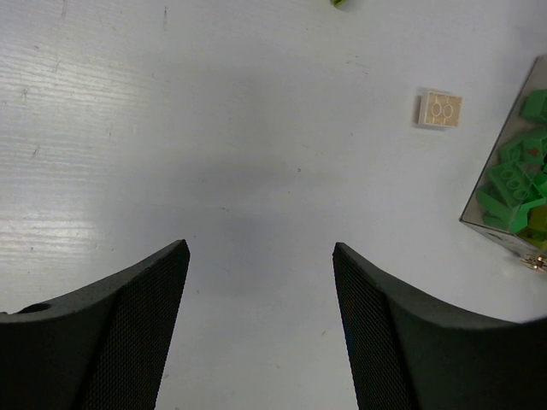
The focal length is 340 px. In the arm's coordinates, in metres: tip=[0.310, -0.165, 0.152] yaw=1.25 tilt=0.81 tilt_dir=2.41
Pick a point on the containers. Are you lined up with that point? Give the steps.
Containers: at (511, 120)
Going straight down, the gripper lands at: (201, 202)
Error right in the image ≈ 0.362 m
Error up in the image ≈ 0.083 m
Image right, in the arm's axes = (cos(yaw), sin(yaw)) = (cos(1.25), sin(1.25)) = (0.315, 0.949)
Image up, in the arm's axes = (-sin(yaw), cos(yaw)) = (-0.949, 0.315)
Move = error right × image right + error up × image up = 0.362 × (0.315, 0.949) + 0.083 × (-0.949, 0.315) = (0.035, 0.370) m
New position = tip + move = (0.310, -0.165) + (0.035, 0.370) = (0.345, 0.205) m
Length of the move = √(0.035² + 0.370²) = 0.372 m
Lined up (within 0.02 m)? 0.372 ≥ 0.02, so no
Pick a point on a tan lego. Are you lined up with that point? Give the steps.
Tan lego: at (440, 108)
Going straight down, the gripper lands at: (201, 202)
Error right in the image ≈ 0.234 m
Error up in the image ≈ 0.086 m
Image right, in the arm's axes = (cos(yaw), sin(yaw)) = (cos(1.25), sin(1.25)) = (0.315, 0.949)
Image up, in the arm's axes = (-sin(yaw), cos(yaw)) = (-0.949, 0.315)
Move = error right × image right + error up × image up = 0.234 × (0.315, 0.949) + 0.086 × (-0.949, 0.315) = (-0.008, 0.249) m
New position = tip + move = (0.310, -0.165) + (-0.008, 0.249) = (0.302, 0.084) m
Length of the move = √((-0.008)² + 0.249²) = 0.249 m
Lined up (within 0.02 m)? 0.249 ≥ 0.02, so no
